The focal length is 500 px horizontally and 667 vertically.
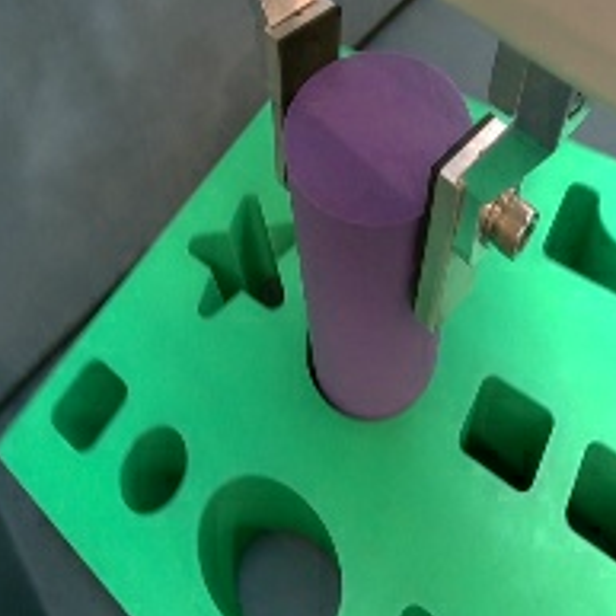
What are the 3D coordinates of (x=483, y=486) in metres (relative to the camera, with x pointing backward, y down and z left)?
(-0.166, 0.046, -0.060)

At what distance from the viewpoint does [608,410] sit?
0.559ft

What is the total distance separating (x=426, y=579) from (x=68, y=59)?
265mm

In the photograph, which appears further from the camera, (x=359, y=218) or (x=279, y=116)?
(x=279, y=116)

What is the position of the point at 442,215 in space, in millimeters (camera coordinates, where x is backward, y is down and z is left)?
(-109, -15, -30)

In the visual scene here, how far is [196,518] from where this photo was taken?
17.8 cm

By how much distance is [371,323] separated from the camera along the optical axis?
13.9 cm

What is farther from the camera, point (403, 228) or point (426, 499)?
point (426, 499)

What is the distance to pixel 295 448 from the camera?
0.18 m

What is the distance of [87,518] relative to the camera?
18.4cm

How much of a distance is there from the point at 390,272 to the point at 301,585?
0.13m

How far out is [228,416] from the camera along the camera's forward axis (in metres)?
0.19

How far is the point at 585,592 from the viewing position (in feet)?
0.48

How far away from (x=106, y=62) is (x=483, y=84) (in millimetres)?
229

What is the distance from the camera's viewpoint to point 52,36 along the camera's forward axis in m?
0.28

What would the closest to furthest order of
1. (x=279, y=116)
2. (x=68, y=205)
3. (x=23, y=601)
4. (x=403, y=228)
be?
(x=403, y=228), (x=279, y=116), (x=23, y=601), (x=68, y=205)

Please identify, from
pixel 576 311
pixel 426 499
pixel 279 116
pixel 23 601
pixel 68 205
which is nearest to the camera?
pixel 279 116

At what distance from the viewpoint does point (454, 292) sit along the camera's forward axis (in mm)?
126

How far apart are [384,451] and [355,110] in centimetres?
9.2

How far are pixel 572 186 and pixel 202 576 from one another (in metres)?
0.20

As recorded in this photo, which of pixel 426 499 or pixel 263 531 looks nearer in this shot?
pixel 426 499

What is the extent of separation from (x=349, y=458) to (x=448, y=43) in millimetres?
255

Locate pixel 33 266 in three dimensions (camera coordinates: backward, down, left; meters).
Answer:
(-0.271, -0.016, 0.145)
